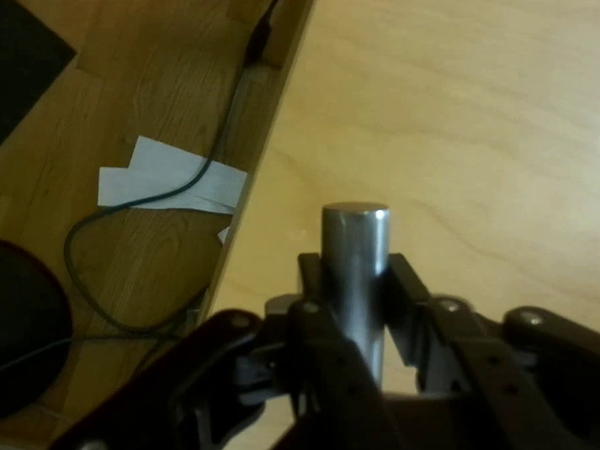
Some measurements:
**Question:** Estimate how far from the lens the table at pixel 468,131 is. Round it.
**Answer:** approx. 25 centimeters

**Question:** Which one is deeper in the image, the metal rod at pixel 355,244 or the spot at pixel 243,213?
**Answer:** the spot at pixel 243,213

**Question:** When you look at this picture and think about how far things are from the camera, which would you say is nearer, the spot at pixel 153,268 or the spot at pixel 380,217?
**Answer:** the spot at pixel 380,217

**Question:** Find the distance between the spot at pixel 385,259 and the camera. Round it.
**Answer:** approx. 16 centimeters

**Question:** Which has the lower depth value, the spot at pixel 539,106 or the spot at pixel 139,278?
**Answer:** the spot at pixel 539,106

**Question:** Report the point-to-point distance between the spot at pixel 153,268 and the spot at pixel 139,278. Round it.
**Answer:** approx. 3 centimeters

**Question:** Find the distance between the spot at pixel 430,255 and the camera. Round it.
**Answer:** approx. 25 centimeters

